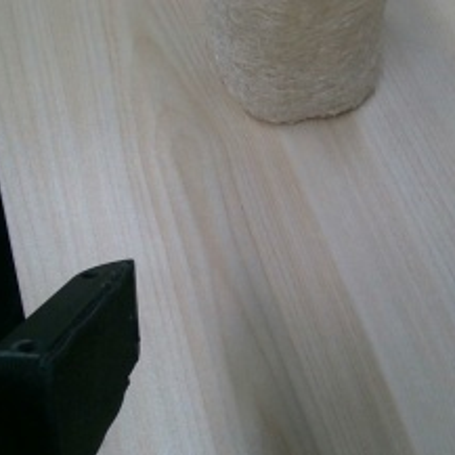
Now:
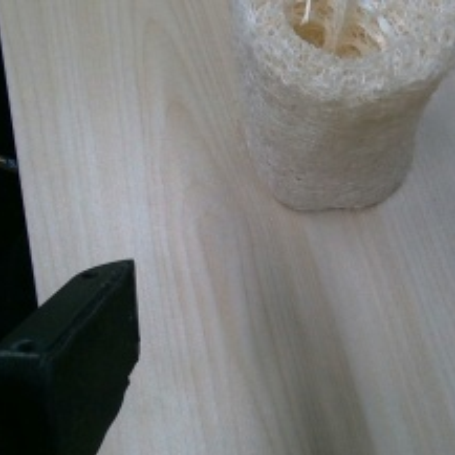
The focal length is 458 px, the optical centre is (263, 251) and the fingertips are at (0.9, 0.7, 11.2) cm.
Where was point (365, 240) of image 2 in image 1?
[347, 154]
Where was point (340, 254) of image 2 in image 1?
[324, 173]
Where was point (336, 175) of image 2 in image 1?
[306, 65]
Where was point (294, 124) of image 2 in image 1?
out of view
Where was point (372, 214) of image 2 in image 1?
[348, 124]
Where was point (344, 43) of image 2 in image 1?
out of view
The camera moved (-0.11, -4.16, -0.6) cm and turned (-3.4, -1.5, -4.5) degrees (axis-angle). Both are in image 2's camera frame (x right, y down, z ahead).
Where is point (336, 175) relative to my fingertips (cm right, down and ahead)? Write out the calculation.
Match in image 1: (306, 65)
Lens distortion: small
Without the rotation = (306, 65) rotated by (3.4, 1.5, 4.5) degrees = (335, 36)
Parallax in y = 36 - 175 = -139 px
Pixels from centre = 36 - 251 = -215 px
Depth = (focal length * move down - pixels from centre * move ahead) / parallax = (458 * (-4.16) - (-215) * (-0.6)) / (-139) = (-1905.28 - 129) / (-139) = -2034.28 / (-139) = 14.6 cm
Right of the camera = (x - centre x) * depth / focal length = (336 - 263) * 14.6 / 458 = 2.3 cm
Down from the camera = (y - centre y) * depth / focal length = (175 - 251) * 14.6 / 458 = -2.4 cm
From the fingertips = (right, down, depth) - fingertips = (2.3, -2.4, 14.6) - (0.9, 0.7, 11.2) = (1.4, -3.1, 3.4) cm
Between the fingers? no
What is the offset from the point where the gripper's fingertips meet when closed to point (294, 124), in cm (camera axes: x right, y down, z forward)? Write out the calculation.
Match in image 1: out of view, so can't triangulate
Estimated depth: about 12.0 cm
Right of the camera = (x - centre x) * depth / focal length = (294 - 263) * 12.0 / 458 = 0.8 cm
Down from the camera = (y - centre y) * depth / focal length = (124 - 251) * 12.0 / 458 = -3.3 cm
From the fingertips = (right, down, depth) - fingertips = (0.8, -3.3, 12.0) - (0.9, 0.7, 11.2) = (-0.1, -4.0, 0.8) cm
Between the fingers? no
